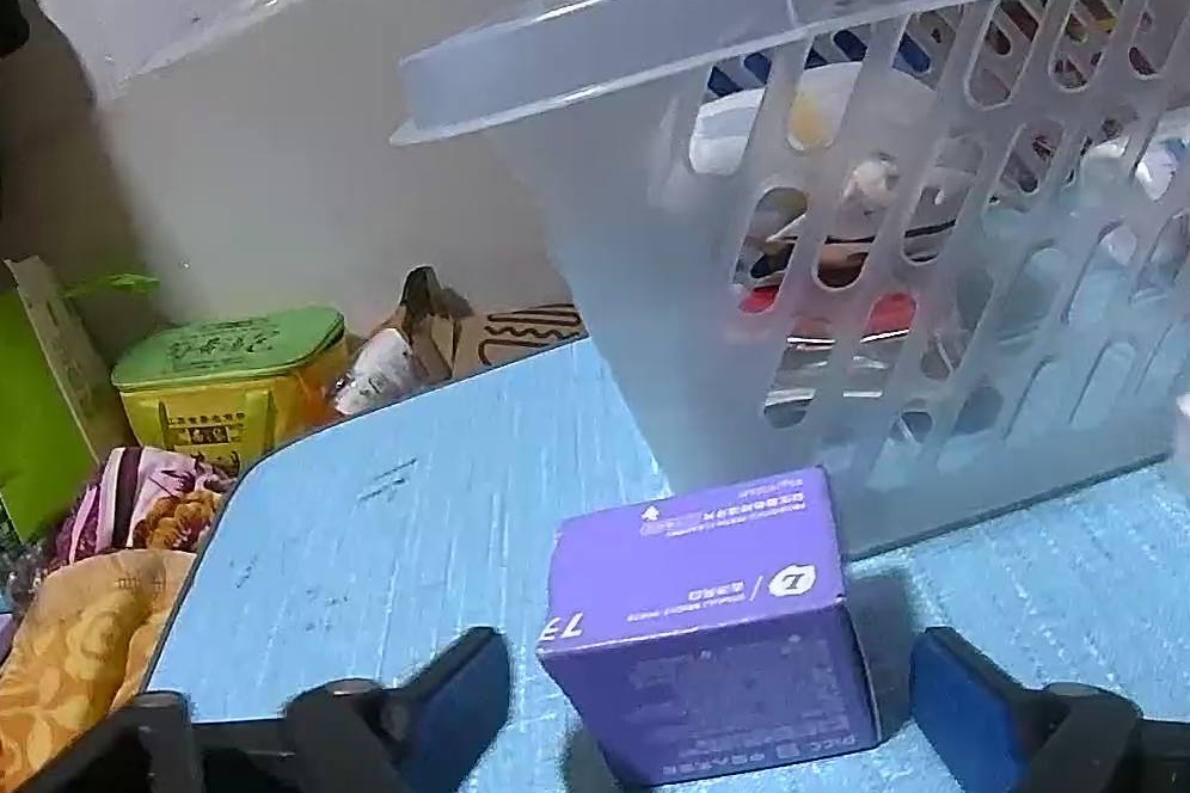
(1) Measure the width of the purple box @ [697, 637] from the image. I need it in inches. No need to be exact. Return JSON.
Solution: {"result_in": 2}
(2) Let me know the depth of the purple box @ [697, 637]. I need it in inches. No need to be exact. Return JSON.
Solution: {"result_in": 5}
